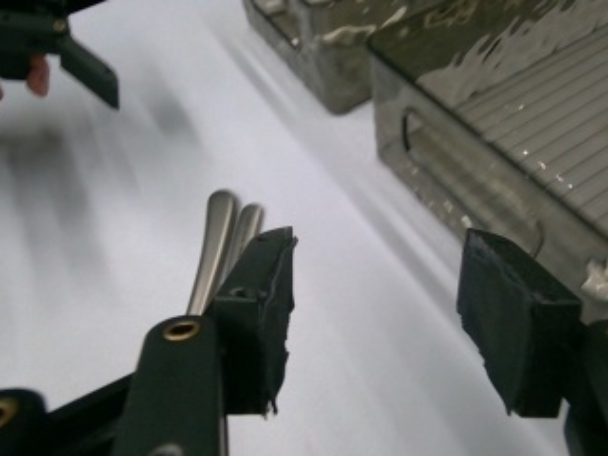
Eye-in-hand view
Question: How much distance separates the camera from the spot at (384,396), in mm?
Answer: 177 millimetres

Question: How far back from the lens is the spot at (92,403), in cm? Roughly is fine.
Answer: 7 centimetres

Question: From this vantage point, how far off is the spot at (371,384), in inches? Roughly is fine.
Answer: 7 inches

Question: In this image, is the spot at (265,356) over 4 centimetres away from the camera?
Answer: yes

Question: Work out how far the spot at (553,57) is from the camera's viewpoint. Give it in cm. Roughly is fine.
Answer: 27 centimetres

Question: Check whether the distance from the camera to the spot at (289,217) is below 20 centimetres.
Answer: no

